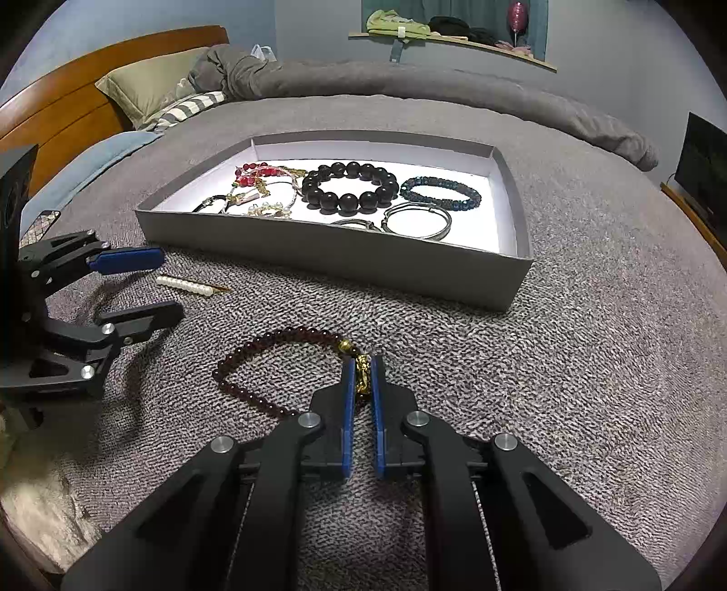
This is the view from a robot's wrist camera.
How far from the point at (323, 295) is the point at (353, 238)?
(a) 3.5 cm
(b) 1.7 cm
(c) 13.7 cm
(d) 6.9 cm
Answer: a
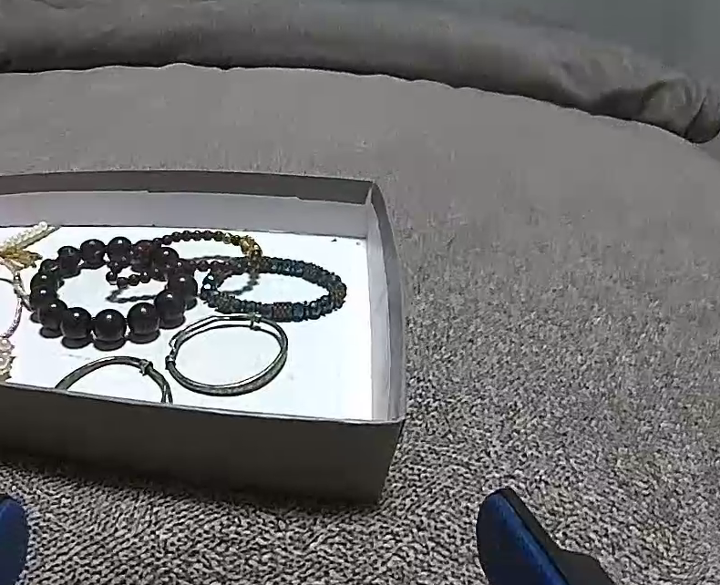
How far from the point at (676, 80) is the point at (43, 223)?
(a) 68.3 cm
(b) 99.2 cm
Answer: b
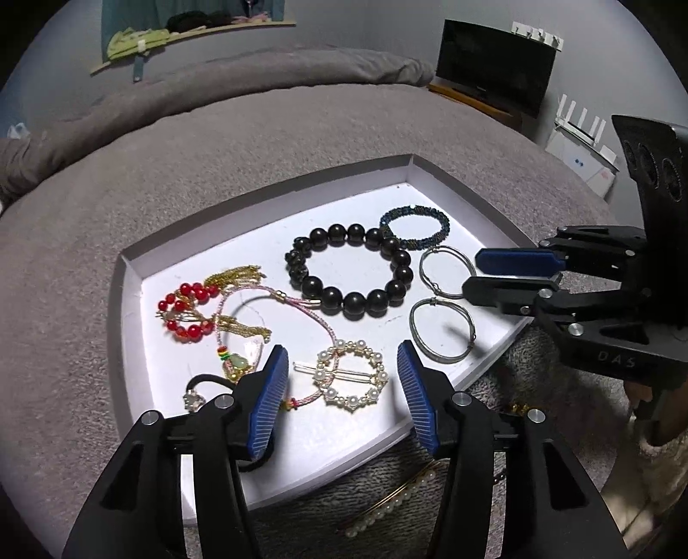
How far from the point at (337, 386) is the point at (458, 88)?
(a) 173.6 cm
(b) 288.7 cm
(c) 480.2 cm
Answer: a
